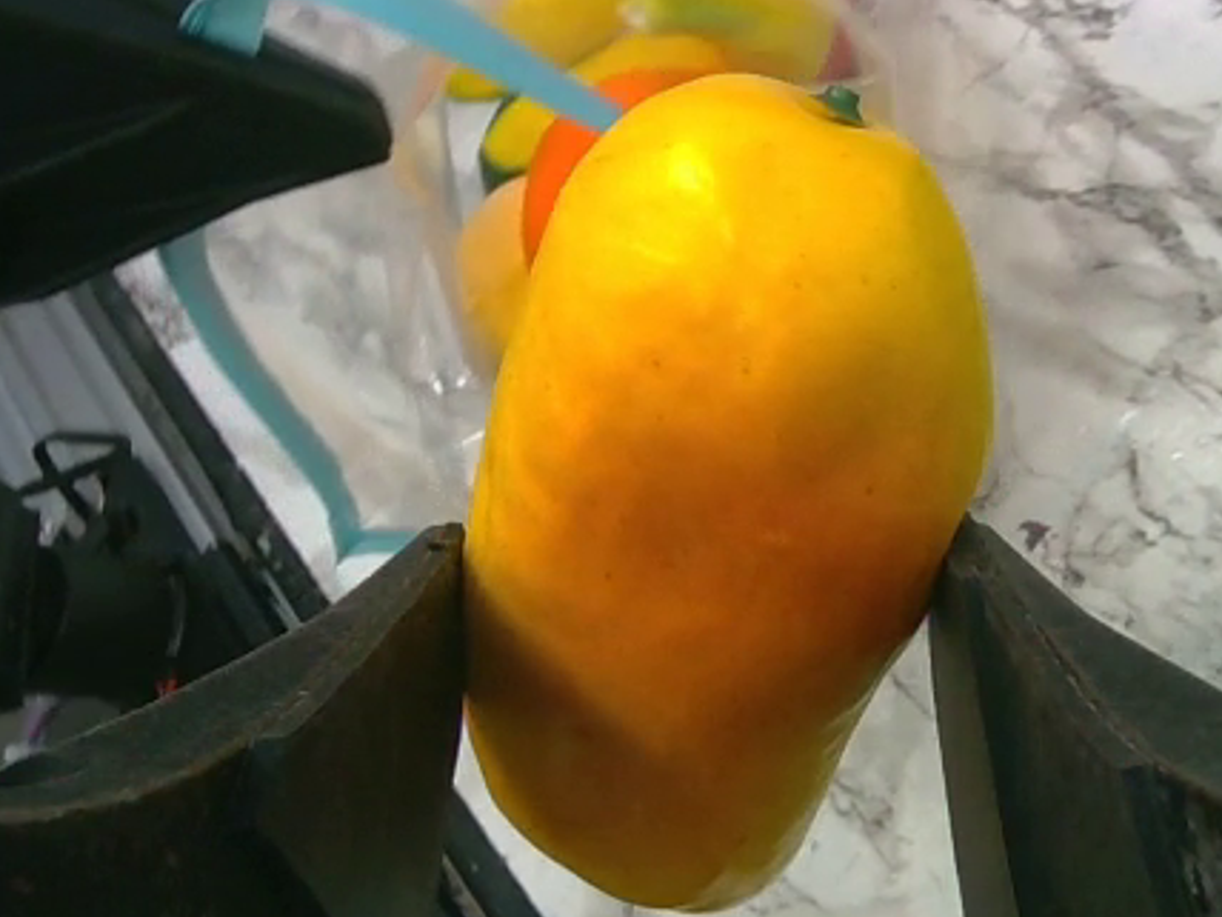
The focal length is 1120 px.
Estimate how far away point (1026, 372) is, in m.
0.349
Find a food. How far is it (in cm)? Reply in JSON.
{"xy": [743, 401], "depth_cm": 10.9}
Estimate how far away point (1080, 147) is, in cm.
36.0
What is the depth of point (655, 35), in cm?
23.9
